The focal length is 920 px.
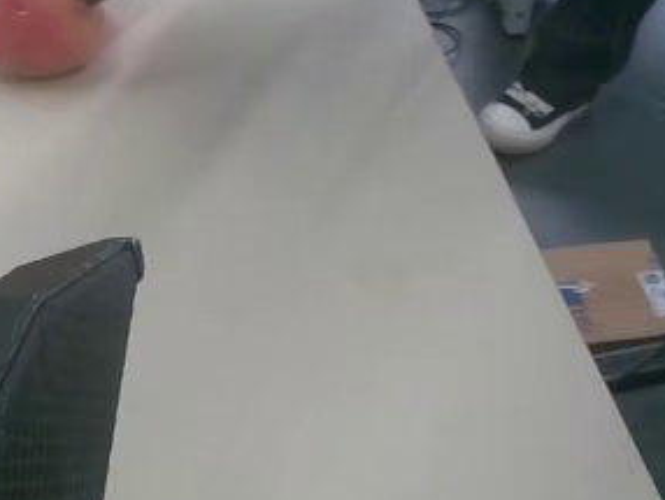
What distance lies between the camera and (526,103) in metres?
1.277

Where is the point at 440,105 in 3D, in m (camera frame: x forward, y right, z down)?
(0.411, 0.049, -0.066)

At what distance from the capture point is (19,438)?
6.9 centimetres

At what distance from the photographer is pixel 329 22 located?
1.502 feet

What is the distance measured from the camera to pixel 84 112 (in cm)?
40.5

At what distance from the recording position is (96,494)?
3.48 inches

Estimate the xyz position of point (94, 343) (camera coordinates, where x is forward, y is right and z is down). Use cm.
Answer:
(8.7, -2.2, 0.9)

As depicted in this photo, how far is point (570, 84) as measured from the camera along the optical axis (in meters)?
1.260

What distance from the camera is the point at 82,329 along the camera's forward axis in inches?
3.28

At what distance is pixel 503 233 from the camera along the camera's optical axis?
353 millimetres

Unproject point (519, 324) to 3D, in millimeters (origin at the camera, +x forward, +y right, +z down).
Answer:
(322, 66, 26)

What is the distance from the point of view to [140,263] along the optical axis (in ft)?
0.341
